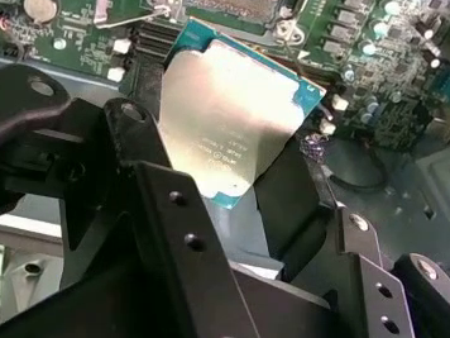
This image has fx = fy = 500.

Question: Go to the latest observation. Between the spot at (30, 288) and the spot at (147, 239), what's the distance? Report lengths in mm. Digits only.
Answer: 396

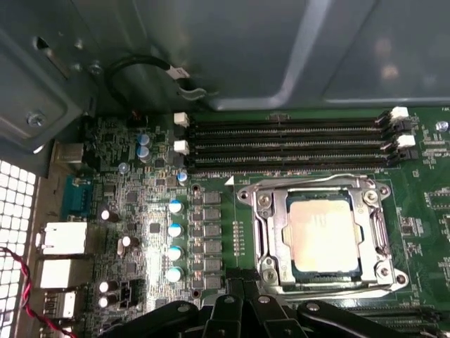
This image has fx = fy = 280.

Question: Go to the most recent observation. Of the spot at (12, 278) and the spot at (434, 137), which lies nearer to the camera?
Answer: spot at (12, 278)

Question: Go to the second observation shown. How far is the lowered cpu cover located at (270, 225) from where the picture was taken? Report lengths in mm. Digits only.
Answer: 175

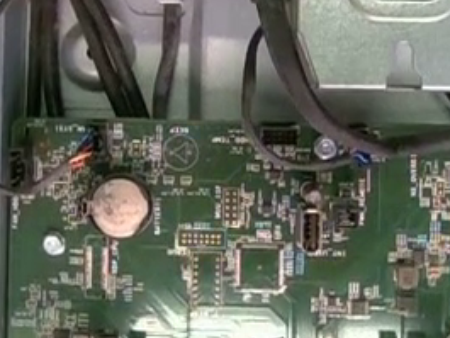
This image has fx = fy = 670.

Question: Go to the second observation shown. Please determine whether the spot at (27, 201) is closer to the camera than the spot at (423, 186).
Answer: yes

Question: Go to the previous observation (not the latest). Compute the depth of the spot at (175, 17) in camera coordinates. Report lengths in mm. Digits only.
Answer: 129

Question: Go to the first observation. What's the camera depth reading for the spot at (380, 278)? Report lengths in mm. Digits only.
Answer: 96

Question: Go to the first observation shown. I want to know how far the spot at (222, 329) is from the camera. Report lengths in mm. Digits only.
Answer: 66

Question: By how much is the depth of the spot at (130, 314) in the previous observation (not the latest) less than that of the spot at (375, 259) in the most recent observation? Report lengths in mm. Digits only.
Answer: 72

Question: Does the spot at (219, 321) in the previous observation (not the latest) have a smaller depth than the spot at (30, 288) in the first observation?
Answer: yes

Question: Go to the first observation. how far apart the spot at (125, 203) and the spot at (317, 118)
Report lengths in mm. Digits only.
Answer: 275

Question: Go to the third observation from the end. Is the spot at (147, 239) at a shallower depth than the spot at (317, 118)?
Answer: yes

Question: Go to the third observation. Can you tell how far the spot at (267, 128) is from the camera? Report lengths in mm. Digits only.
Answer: 231

